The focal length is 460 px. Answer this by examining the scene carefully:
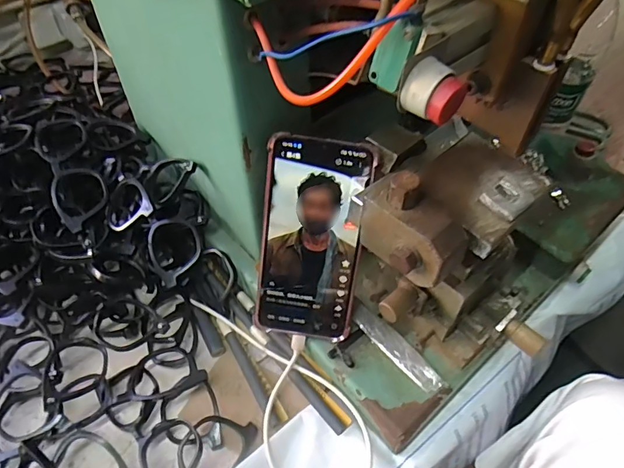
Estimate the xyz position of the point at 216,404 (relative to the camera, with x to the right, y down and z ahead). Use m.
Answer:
(-0.080, 0.143, 0.385)

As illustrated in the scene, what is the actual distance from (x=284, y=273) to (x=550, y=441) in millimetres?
250

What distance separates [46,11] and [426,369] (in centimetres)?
74.4

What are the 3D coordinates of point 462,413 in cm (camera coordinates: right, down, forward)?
(12.9, 15.4, 39.4)

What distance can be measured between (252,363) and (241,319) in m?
0.04

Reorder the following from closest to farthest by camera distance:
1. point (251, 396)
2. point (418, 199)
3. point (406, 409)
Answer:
point (418, 199), point (406, 409), point (251, 396)

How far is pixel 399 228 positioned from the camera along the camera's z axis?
0.28 meters

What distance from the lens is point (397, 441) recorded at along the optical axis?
347 mm

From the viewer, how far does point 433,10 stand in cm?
21.2

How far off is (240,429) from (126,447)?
0.09 meters

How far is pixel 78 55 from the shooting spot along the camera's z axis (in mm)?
728

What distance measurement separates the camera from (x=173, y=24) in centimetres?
30.1

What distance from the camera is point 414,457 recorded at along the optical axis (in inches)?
14.55

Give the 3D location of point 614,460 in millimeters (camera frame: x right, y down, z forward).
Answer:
(219, 164, 333)

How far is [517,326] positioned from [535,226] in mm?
133

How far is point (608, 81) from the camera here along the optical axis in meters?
0.71

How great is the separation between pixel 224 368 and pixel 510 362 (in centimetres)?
26.3

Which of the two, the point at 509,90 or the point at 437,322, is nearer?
the point at 509,90

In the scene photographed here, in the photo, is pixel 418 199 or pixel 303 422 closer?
pixel 418 199

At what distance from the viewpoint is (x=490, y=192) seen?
0.979ft

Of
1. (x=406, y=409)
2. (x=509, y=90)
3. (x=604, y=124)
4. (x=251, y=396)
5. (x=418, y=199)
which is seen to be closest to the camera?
(x=509, y=90)

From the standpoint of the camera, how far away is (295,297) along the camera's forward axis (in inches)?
14.68
